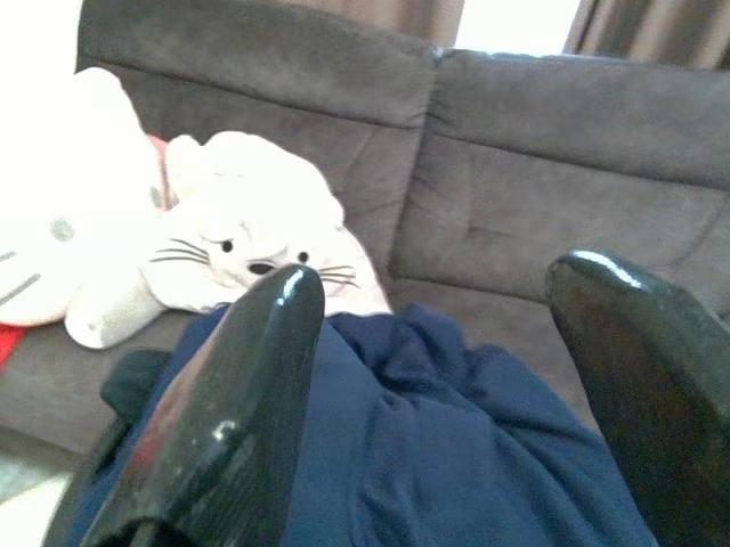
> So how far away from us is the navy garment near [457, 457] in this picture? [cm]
21.8
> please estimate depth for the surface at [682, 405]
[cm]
6.2
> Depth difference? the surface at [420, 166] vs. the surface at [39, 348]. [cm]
30.0
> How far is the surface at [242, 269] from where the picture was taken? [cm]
71.9
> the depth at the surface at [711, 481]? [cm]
6.0
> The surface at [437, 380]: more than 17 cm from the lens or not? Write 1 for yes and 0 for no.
1
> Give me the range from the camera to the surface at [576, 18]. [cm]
105.8
